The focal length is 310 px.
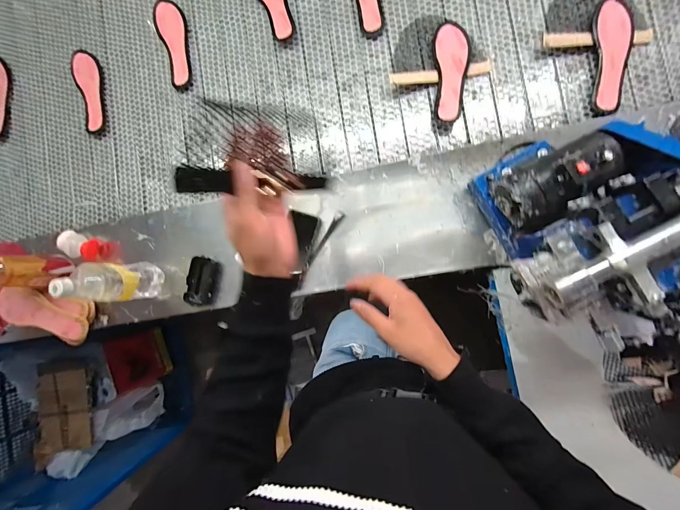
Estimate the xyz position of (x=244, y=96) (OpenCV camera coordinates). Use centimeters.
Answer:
(-23.0, -38.4, 73.5)

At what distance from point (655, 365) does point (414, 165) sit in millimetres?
572

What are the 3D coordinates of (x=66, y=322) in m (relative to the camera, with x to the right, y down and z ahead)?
(-0.623, 0.153, 0.703)

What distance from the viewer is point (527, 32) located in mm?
646

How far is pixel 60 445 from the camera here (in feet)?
3.871

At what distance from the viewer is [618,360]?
1.874ft

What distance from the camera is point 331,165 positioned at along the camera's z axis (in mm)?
701

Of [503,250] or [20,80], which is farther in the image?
[20,80]

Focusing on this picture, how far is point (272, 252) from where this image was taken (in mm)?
330

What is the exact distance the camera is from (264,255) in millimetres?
325

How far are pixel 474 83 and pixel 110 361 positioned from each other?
57.98 inches

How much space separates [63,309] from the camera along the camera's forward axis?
700mm

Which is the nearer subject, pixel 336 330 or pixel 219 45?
pixel 336 330

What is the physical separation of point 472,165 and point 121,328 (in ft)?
4.248

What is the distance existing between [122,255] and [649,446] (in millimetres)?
1190

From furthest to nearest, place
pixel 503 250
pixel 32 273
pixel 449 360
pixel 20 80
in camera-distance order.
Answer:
pixel 20 80
pixel 32 273
pixel 503 250
pixel 449 360

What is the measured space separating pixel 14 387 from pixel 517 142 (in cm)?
185.0

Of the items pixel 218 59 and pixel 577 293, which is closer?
pixel 577 293

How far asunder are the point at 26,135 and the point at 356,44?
2.991 feet

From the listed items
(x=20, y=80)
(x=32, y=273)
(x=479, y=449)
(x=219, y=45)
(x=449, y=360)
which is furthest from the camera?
(x=20, y=80)

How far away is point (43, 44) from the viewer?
824 millimetres

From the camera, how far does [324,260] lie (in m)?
0.667

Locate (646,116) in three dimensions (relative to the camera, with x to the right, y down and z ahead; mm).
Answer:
(591, -269, 585)
